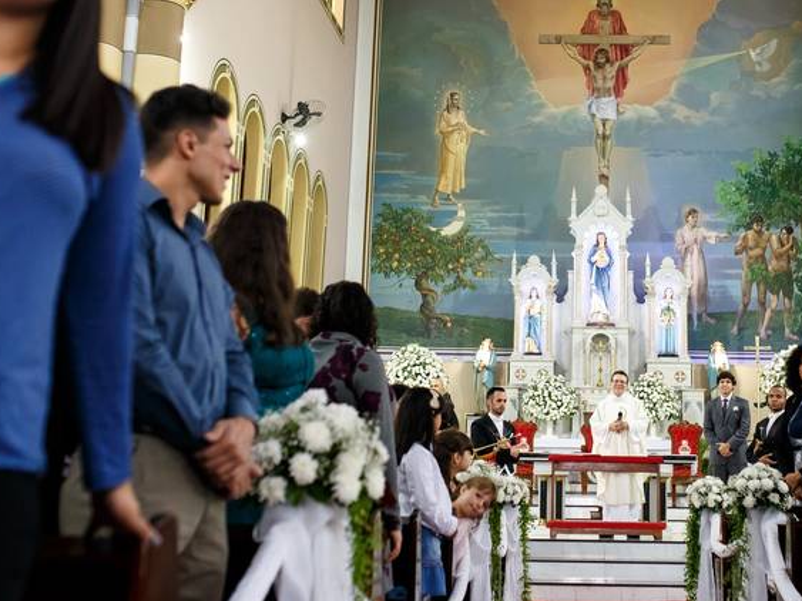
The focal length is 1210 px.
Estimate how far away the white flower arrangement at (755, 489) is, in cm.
573.8
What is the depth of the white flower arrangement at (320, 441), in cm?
302.3
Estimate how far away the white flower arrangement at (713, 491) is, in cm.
813.3
